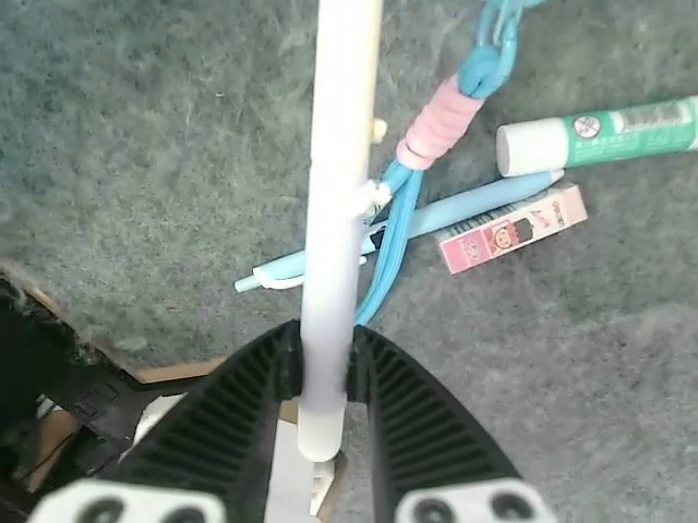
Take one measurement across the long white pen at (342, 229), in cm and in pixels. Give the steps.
Actual size ~ 1.3 cm
Opposite edges: (306, 228), (362, 231)
Apparent size = sqrt((362 - 306)**2 + (231 - 228)**2) = 56 px
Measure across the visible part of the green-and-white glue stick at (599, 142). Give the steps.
Actual size ~ 1.9 cm
Opposite edges: (594, 111), (602, 161)
Apparent size = sqrt((602 - 594)**2 + (161 - 111)**2) = 51 px
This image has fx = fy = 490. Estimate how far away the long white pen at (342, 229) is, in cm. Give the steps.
Distance from the camera = focal length * actual size / apparent size = 490 * 1.3 / 56 = 11.4 cm
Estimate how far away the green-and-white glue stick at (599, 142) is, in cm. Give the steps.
Distance from the camera = focal length * actual size / apparent size = 490 * 1.9 / 51 = 18.3 cm
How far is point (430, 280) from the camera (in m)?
0.22
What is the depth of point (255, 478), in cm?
8.9
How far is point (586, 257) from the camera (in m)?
0.22
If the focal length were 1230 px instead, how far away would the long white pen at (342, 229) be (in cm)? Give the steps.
Distance from the camera = focal length * actual size / apparent size = 1230 * 1.3 / 56 = 28.6 cm
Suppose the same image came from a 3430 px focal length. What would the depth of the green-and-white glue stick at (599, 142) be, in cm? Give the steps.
Distance from the camera = focal length * actual size / apparent size = 3430 * 1.9 / 51 = 127.8 cm
